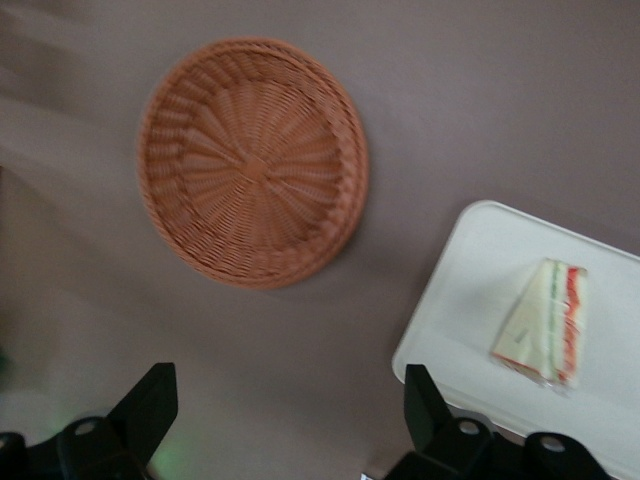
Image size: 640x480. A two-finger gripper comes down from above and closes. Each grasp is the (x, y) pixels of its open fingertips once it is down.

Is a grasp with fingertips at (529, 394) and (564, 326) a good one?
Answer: No

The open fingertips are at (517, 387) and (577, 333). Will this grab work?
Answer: No

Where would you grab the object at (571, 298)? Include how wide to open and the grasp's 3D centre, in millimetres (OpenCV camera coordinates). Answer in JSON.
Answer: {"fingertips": [[504, 366], [591, 356]], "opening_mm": 87, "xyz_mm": [243, 126, 419]}

